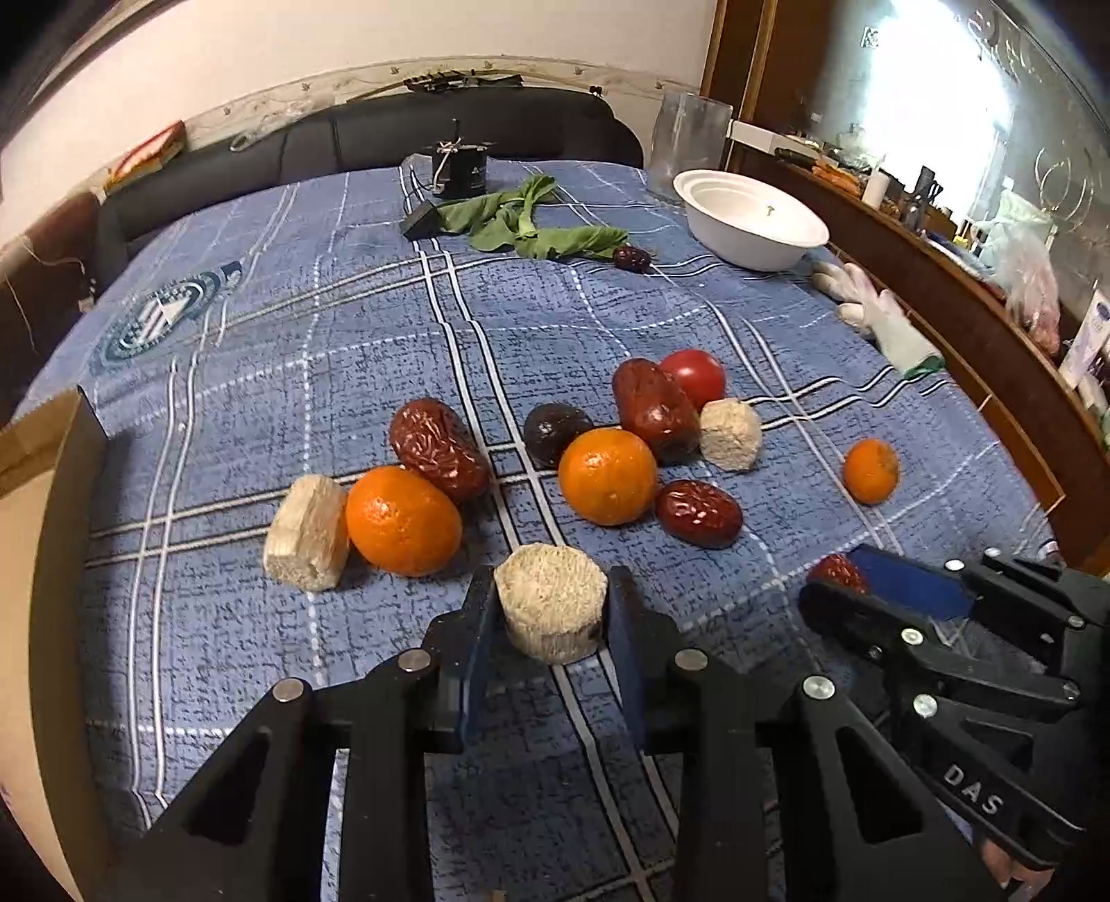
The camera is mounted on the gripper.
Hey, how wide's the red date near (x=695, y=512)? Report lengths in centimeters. 2.1 cm
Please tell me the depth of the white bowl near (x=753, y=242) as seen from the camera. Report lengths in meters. 0.277 m
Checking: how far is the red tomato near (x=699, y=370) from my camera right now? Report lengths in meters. 0.176 m
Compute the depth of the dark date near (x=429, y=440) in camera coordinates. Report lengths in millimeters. 136 mm
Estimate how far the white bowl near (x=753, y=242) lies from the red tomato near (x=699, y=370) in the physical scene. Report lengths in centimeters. 19.4 cm
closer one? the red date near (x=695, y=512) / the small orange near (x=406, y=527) the small orange
